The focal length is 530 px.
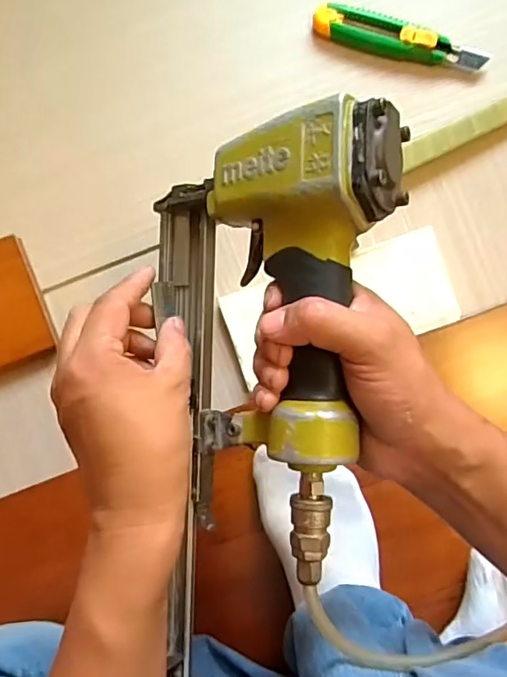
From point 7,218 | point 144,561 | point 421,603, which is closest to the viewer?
point 144,561

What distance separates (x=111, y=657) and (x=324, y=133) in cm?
28.5

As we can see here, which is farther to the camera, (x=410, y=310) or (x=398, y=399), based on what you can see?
(x=410, y=310)

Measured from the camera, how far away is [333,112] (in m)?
0.273

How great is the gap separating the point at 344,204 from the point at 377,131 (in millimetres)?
39

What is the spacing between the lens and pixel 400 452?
0.283 metres

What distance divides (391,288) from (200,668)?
0.400 metres

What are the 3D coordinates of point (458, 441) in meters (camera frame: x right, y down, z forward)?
(0.106, 0.053, 0.271)

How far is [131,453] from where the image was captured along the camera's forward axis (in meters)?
0.274

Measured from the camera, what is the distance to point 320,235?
0.293 meters

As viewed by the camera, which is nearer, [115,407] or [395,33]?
[115,407]

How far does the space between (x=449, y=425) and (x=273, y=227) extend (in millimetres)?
146

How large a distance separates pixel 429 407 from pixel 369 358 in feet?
0.141

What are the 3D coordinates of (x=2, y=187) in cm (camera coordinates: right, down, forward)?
(-26.6, -16.0, 57.5)

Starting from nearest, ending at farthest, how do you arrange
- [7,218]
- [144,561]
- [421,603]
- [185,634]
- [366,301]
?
[144,561]
[366,301]
[185,634]
[421,603]
[7,218]

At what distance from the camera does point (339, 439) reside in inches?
11.20

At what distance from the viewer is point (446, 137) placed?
0.538 m

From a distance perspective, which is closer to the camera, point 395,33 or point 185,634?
point 185,634

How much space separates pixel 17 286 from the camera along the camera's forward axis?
0.550 metres

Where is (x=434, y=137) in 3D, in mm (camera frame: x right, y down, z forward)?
(180, -200, 539)

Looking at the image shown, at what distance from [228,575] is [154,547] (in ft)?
0.949

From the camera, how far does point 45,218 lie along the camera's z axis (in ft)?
1.901

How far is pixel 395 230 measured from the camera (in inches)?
21.54
